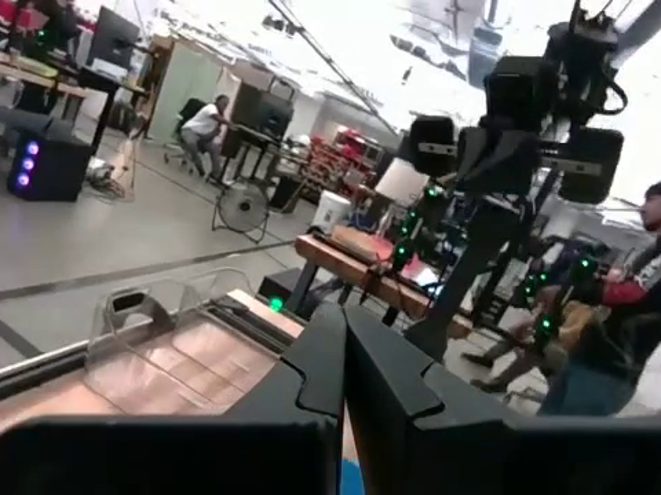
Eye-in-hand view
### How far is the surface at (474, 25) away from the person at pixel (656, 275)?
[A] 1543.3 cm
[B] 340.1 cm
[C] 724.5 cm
[B]

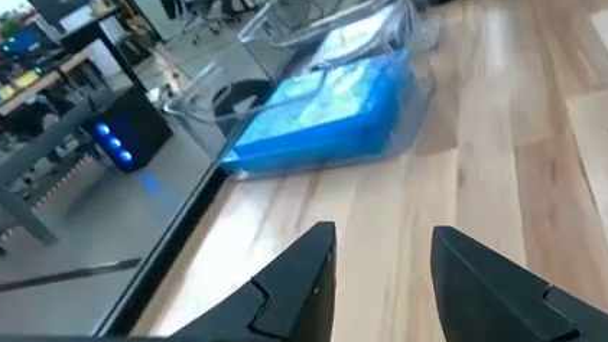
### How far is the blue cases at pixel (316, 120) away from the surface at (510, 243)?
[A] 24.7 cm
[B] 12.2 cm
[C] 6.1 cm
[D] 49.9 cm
[A]

